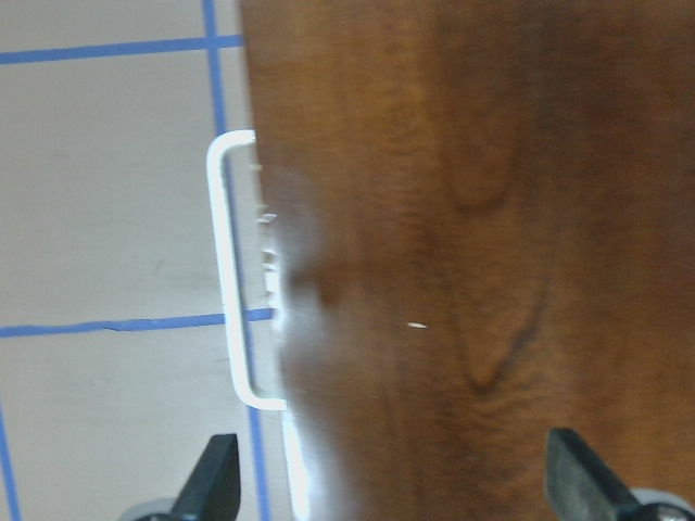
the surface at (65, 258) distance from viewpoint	18 in
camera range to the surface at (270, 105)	9 in
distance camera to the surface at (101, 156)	18 in
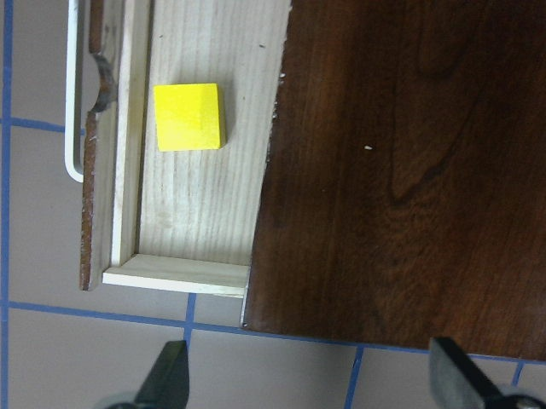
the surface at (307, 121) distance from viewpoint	11 in
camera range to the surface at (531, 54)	11 in
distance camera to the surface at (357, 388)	22 in
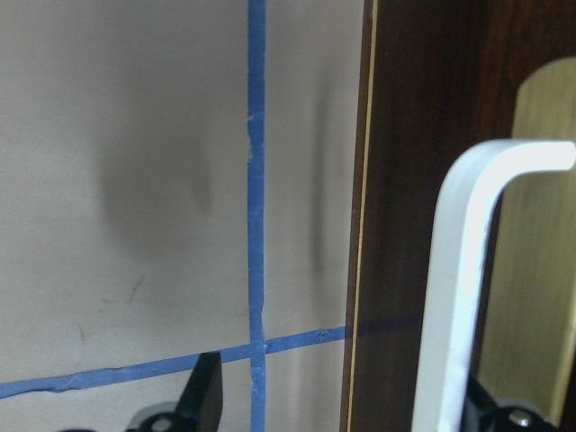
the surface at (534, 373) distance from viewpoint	5 in
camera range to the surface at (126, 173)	9 in
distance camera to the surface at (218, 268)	10 in
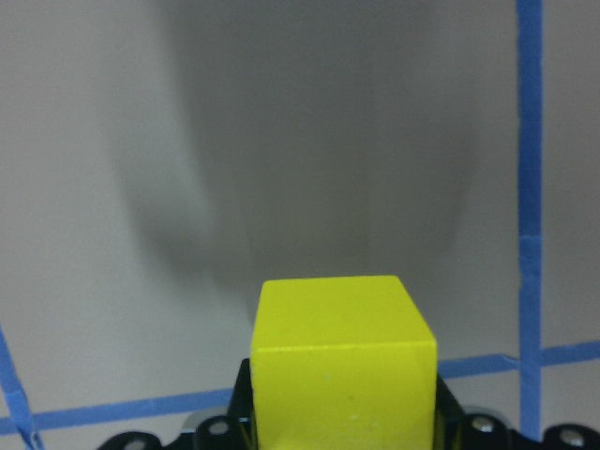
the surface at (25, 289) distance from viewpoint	7 in
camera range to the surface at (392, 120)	7 in
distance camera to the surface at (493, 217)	7 in
